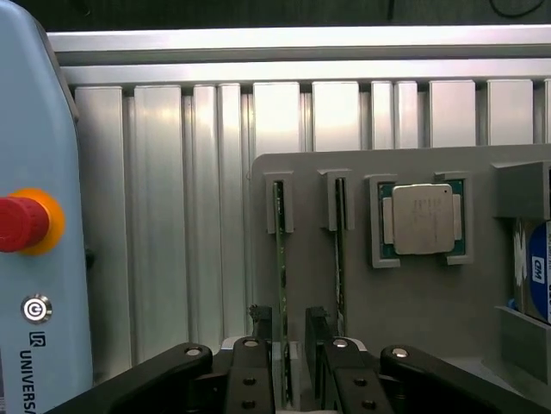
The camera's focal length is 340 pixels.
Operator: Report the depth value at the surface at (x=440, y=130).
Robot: 22.8 cm
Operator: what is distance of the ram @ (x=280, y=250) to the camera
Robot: 20.5 cm
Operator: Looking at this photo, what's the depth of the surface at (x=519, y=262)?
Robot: 21.2 cm
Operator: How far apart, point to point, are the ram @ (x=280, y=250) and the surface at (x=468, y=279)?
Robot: 12.9 cm
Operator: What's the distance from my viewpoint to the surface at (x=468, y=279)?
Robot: 22.4 cm
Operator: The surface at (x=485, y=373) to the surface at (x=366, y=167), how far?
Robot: 15.1 cm
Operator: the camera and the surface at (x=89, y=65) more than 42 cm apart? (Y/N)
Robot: N
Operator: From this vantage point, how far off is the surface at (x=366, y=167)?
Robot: 22.1 cm
